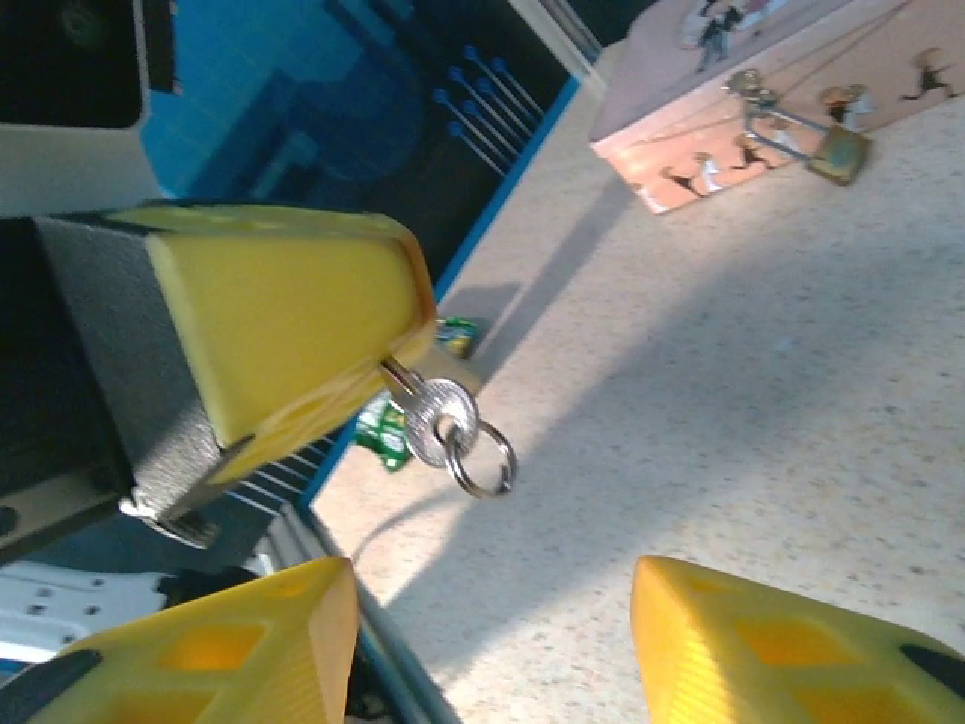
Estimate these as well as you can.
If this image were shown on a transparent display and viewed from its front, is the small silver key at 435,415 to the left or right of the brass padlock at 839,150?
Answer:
left
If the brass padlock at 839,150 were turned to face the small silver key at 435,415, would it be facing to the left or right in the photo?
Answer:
left
